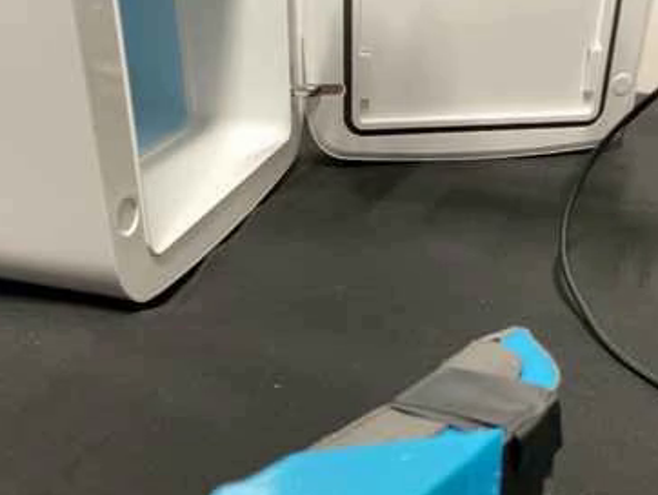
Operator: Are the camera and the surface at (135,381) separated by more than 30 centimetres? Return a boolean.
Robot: true
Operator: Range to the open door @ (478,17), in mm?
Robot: 601 millimetres
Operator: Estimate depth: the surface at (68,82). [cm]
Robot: 36 centimetres
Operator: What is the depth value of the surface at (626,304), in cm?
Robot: 43 centimetres
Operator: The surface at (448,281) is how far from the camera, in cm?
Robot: 45 centimetres
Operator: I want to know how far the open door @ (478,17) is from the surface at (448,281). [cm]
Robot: 24 centimetres
